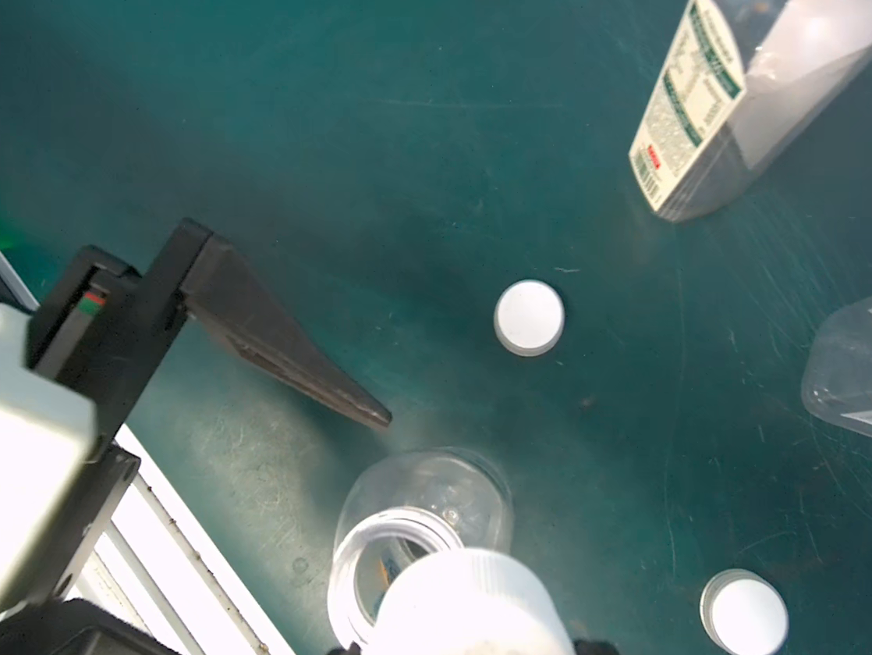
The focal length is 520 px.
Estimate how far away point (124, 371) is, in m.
0.145
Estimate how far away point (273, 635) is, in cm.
30.1
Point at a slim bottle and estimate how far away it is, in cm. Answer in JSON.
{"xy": [790, 15], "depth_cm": 18.6}
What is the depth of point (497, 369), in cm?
31.1
